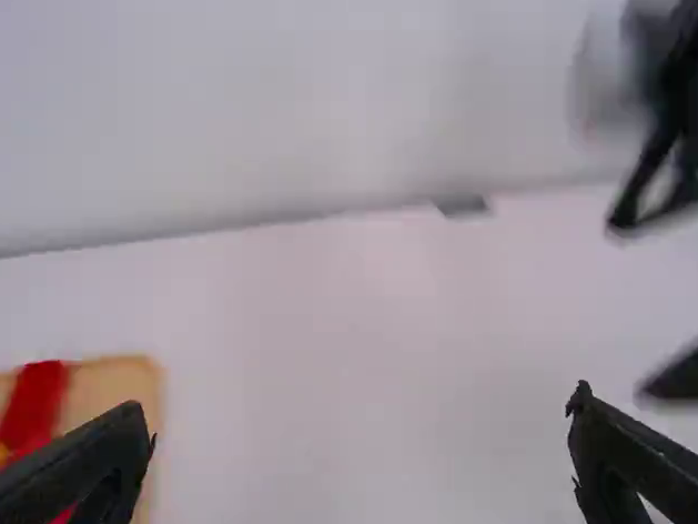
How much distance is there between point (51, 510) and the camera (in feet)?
0.22

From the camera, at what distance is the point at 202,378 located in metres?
0.39

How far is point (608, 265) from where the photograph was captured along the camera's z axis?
0.49 m

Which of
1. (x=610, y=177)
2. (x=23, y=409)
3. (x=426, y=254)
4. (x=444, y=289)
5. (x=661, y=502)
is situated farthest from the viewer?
(x=610, y=177)

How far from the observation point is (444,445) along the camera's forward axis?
0.34 metres

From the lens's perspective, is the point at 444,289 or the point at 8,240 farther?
the point at 8,240

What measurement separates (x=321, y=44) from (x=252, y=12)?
0.07m

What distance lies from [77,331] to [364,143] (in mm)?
354

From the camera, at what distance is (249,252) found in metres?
0.51

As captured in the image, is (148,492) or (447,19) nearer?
(148,492)

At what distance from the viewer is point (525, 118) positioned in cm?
50.1

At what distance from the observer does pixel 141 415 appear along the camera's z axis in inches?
3.69

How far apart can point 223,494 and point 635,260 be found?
0.50 metres

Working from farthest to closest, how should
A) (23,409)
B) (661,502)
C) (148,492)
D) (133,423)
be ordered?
(23,409) > (148,492) > (133,423) > (661,502)

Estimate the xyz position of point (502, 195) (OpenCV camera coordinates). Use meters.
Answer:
(0.205, -0.088, 0.575)

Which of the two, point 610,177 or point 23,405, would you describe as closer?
point 23,405

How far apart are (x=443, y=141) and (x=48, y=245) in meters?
0.48

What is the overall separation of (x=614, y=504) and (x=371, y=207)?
48.8cm

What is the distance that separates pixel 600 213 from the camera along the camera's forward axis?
1.847 feet

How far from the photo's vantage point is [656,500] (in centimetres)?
6.7

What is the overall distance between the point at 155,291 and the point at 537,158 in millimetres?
479

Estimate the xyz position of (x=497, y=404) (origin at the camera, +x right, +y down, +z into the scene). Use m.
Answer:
(0.127, 0.122, 0.366)

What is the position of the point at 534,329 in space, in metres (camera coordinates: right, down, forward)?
(0.184, 0.067, 0.425)
